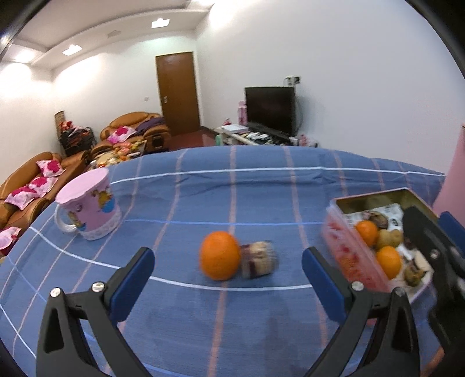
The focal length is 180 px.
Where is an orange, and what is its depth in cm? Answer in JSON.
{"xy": [220, 251], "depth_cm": 15.0}
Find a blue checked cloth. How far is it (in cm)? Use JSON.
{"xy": [191, 325], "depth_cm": 12.3}
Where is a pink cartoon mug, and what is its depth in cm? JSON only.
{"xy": [87, 200], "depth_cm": 18.7}
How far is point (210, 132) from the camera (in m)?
3.799
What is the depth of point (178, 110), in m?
3.759
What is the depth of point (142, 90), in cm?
313.6
